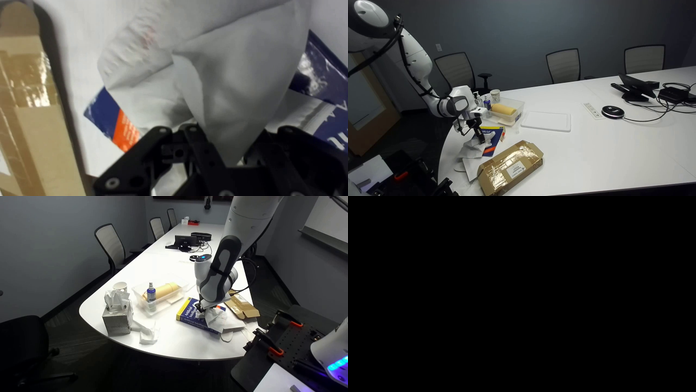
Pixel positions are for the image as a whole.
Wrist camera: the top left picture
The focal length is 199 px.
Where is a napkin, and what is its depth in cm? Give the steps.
Pixel: (239, 68)
Edges: (118, 28), (287, 89)
Apparent size = sqrt((287 - 118)^2 + (89 - 28)^2) = 180 px
True size: about 13.2 cm
Distance = focal length * true size / apparent size = 199 * 13.2 / 180 = 14.6 cm
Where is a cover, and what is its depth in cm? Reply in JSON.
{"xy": [100, 110], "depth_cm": 18.9}
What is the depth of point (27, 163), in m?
0.214
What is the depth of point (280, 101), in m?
0.136
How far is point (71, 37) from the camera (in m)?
0.173
